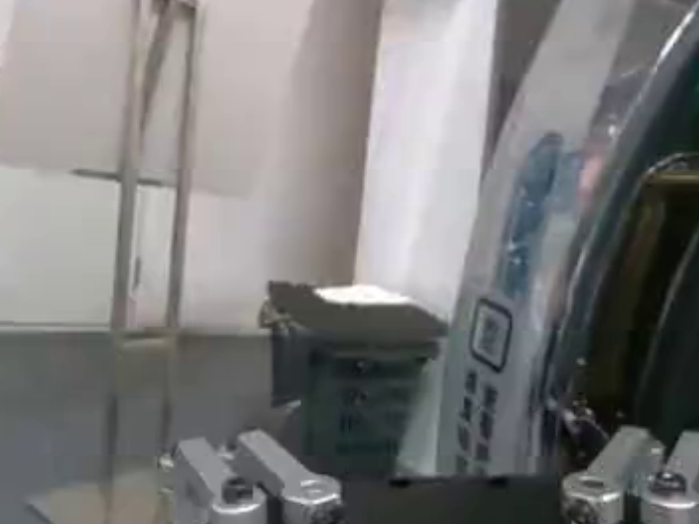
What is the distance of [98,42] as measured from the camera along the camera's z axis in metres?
1.199

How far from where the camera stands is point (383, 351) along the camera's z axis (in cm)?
160.3

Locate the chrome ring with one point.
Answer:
(586, 313)

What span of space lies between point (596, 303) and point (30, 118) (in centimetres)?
119.9

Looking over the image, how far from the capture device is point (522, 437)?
0.641 feet

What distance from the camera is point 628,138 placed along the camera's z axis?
16.6 centimetres

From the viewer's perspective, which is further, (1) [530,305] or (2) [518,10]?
(2) [518,10]

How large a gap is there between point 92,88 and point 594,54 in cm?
119.7

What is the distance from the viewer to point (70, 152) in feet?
4.036

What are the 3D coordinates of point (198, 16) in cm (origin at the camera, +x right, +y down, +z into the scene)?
(-29.8, -48.6, 131.2)

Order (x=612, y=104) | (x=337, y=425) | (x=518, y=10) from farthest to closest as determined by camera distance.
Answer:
(x=337, y=425) > (x=518, y=10) > (x=612, y=104)

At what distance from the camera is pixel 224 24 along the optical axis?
4.457ft

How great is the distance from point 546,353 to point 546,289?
0.062 feet

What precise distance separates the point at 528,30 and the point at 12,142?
1126 mm

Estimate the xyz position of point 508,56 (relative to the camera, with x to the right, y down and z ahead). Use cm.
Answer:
(6.9, -8.9, 27.6)

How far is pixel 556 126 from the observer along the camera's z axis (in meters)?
0.188

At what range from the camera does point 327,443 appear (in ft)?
5.231

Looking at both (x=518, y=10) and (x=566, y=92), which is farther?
(x=518, y=10)
